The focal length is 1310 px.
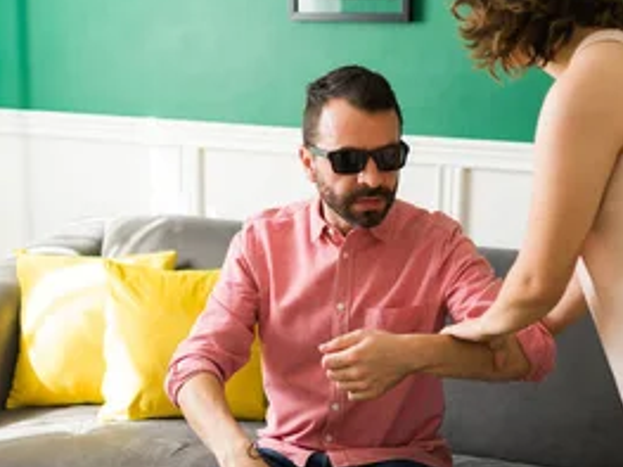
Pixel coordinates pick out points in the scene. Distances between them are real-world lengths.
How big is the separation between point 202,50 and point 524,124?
35.0 inches

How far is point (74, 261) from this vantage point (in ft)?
9.90

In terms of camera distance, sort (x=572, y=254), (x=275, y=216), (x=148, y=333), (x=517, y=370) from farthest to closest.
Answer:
(x=148, y=333) → (x=275, y=216) → (x=517, y=370) → (x=572, y=254)

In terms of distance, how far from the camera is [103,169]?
3594 mm

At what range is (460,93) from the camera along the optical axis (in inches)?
121

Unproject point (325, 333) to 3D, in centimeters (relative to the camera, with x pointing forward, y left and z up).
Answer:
(228, -3, -17)

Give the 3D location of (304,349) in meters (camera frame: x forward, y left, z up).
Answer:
(2.30, 0.01, -0.20)

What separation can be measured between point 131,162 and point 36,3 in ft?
1.70

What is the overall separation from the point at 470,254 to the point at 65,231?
1.39 metres

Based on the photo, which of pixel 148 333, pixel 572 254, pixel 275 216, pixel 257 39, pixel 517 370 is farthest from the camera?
pixel 257 39

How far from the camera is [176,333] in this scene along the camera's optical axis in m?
2.80

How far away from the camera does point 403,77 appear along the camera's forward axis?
3134 millimetres

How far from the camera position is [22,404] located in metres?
2.97

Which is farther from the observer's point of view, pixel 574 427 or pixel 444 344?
pixel 574 427

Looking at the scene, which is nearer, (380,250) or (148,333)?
(380,250)

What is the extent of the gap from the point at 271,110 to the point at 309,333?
1.14 m

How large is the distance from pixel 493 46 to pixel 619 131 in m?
0.22

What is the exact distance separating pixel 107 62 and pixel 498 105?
3.65ft

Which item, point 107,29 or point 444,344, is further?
point 107,29

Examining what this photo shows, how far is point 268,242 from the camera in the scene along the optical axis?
7.68ft

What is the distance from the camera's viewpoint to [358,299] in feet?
7.45

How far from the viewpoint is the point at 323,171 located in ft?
7.24

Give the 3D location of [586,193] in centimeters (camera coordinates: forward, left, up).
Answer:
(162, -34, 5)
